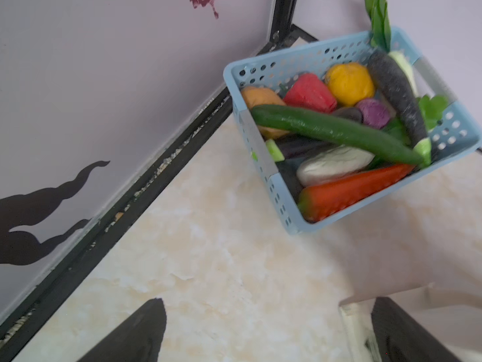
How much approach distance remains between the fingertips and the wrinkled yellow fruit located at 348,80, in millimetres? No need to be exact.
297 millimeters

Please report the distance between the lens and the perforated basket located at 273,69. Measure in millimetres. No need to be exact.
305 millimeters

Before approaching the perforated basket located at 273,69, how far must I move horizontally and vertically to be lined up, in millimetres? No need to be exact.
right 13 millimeters, then up 83 millimeters

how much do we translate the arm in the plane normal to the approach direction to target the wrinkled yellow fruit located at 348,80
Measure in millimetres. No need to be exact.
right 125 millimeters, then up 69 millimeters

